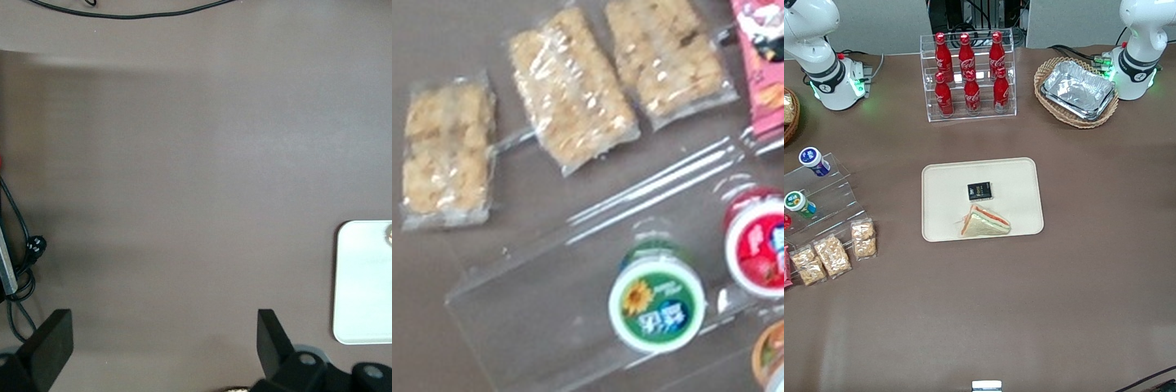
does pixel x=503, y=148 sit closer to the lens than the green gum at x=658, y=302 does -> No
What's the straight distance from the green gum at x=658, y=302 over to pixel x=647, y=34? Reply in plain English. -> In the real scene, the green gum at x=658, y=302 and pixel x=647, y=34 are separated by 8.4 inches, point to point.
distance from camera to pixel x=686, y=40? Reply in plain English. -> Pixel x=686, y=40 has a depth from the camera of 21.1 inches.
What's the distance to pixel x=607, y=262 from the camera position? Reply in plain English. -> The camera sees pixel x=607, y=262 at a depth of 23.1 inches.
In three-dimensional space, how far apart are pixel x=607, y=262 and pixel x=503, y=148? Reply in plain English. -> The Euclidean distance from pixel x=607, y=262 to pixel x=503, y=148 measures 4.8 inches.
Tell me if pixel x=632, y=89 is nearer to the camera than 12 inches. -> No
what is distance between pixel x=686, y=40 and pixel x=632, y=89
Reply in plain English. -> Measured in 3D, the distance from pixel x=686, y=40 to pixel x=632, y=89 is 2.1 inches.
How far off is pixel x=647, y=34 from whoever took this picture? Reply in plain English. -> Pixel x=647, y=34 lies at roughly 21.0 inches from the camera.
